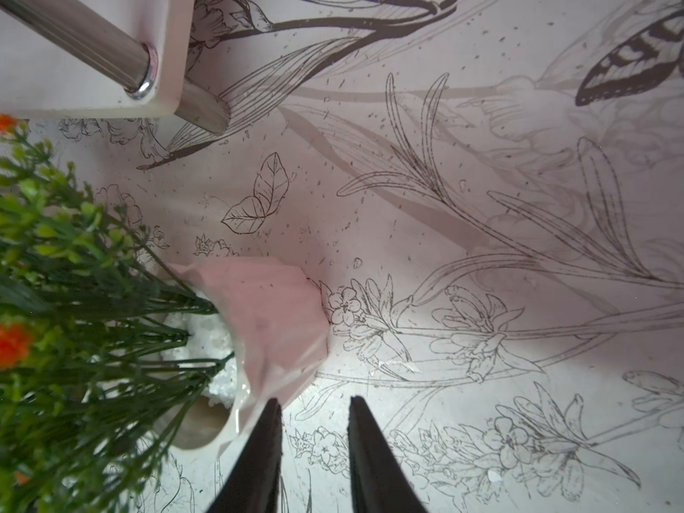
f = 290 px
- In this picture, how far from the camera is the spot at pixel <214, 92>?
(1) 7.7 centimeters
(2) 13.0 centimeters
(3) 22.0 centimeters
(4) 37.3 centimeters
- 3
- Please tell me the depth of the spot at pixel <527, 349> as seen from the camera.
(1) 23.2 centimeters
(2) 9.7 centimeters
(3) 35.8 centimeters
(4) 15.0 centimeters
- 4
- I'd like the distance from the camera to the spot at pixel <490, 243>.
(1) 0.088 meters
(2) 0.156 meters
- 2
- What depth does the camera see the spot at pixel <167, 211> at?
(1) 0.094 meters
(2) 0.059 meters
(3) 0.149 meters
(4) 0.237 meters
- 4
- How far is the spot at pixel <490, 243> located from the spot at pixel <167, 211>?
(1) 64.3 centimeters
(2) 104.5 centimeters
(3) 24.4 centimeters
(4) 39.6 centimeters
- 3
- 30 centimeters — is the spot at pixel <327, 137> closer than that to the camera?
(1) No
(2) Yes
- 2
